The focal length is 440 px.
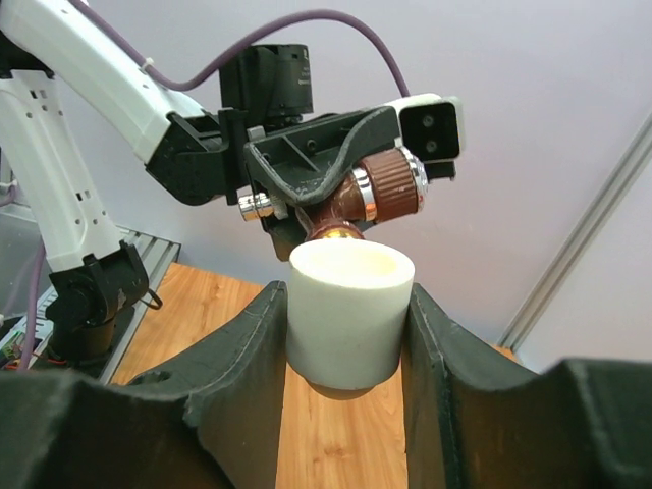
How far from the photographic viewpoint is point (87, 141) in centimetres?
73.1

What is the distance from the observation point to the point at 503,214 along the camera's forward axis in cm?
82.3

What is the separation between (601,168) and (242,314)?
876mm

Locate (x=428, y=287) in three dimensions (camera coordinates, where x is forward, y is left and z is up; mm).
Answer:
(890, -211, -89)

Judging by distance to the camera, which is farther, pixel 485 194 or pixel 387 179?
pixel 485 194

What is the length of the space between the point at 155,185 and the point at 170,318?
251 millimetres

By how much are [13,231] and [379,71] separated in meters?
0.626

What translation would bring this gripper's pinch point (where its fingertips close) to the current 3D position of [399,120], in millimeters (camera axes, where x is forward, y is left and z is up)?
(156, -52, 104)

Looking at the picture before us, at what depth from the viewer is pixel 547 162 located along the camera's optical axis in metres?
0.779

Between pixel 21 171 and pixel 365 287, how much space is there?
1.526ft

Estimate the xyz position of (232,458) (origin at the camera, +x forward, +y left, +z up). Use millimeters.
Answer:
(70, 15, -34)

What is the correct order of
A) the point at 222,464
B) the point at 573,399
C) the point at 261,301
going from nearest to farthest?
the point at 573,399
the point at 222,464
the point at 261,301

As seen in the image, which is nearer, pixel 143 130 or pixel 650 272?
pixel 143 130

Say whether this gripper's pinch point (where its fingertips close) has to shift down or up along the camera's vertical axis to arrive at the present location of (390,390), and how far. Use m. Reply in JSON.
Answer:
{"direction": "down", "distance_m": 0.212}

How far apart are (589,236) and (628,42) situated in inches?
13.65

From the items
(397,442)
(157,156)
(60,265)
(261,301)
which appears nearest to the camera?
(261,301)

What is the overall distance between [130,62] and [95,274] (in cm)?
21.2

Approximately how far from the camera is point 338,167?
0.222m

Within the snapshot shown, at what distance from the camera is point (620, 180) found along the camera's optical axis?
0.776 meters

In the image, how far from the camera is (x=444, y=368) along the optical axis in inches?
3.02

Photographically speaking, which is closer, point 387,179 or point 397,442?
point 387,179

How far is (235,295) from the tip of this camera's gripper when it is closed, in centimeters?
62.7

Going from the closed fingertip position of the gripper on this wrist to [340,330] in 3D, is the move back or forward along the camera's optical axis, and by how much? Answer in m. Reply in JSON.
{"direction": "back", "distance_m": 0.043}

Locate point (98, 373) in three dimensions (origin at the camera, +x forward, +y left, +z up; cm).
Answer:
(52.1, 26.6, -15.1)

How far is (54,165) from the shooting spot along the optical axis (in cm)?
44.0

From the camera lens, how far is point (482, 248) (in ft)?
2.801

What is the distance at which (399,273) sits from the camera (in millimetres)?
111
